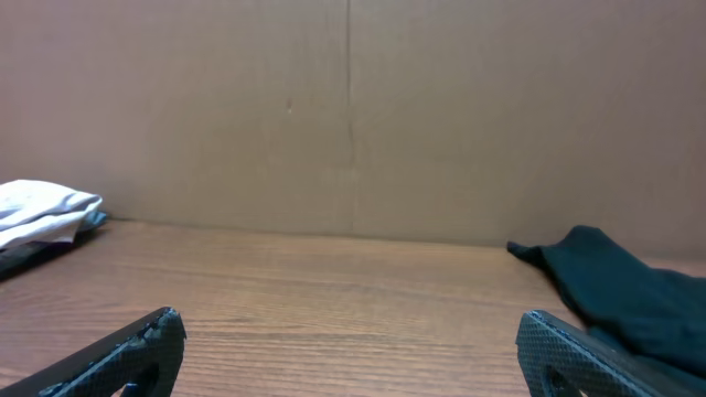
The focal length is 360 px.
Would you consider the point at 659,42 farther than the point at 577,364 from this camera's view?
Yes

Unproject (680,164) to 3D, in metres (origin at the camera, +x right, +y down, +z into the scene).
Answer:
(0.497, -0.048, 0.533)

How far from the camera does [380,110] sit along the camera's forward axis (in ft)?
1.876

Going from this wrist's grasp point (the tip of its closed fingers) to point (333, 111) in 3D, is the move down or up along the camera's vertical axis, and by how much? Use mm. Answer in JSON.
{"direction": "up", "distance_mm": 174}

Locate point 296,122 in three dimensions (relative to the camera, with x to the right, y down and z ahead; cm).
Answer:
(-9.0, -12.4, 60.1)

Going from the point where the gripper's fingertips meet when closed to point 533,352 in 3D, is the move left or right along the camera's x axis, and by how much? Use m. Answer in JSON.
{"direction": "right", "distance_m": 0.046}

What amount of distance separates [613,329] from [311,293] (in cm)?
34.8

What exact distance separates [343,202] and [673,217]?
20.96 inches

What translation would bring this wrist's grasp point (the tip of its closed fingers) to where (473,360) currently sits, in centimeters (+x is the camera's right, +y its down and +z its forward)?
(13.1, 13.6, 27.9)

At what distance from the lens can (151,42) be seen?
0.593 m

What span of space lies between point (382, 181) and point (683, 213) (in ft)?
1.562

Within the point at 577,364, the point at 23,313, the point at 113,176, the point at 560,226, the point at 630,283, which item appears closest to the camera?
the point at 577,364

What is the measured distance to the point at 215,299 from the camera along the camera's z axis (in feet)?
1.581

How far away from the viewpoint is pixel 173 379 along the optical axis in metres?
0.092

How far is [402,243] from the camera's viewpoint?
0.639 metres

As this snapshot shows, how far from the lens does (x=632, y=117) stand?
0.519 meters

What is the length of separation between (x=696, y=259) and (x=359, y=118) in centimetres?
59.5

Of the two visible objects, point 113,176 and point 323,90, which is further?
point 113,176

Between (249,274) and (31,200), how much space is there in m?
0.391

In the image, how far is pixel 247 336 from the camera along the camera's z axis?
412 millimetres

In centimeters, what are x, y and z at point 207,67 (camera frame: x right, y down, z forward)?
(-23.5, -21.5, 59.2)

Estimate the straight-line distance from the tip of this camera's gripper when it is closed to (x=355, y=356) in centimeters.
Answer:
31.6

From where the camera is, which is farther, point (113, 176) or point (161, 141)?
point (113, 176)

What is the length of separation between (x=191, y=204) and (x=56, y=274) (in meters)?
0.234

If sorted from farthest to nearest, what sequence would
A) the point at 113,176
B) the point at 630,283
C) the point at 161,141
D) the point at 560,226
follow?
the point at 113,176, the point at 161,141, the point at 560,226, the point at 630,283

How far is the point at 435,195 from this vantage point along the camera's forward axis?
24.07 inches

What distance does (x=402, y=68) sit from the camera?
1.780 ft
